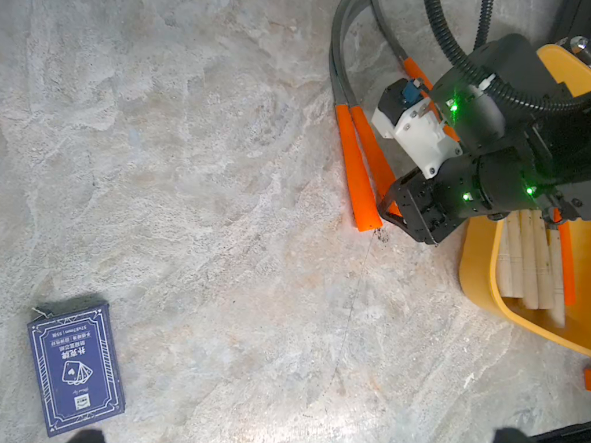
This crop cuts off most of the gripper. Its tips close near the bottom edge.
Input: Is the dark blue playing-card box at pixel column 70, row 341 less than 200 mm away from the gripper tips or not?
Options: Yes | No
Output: No
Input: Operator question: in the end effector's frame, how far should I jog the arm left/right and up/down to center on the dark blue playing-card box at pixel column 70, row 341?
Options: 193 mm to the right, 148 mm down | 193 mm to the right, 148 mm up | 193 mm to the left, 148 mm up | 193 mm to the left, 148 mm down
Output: 193 mm to the left, 148 mm down
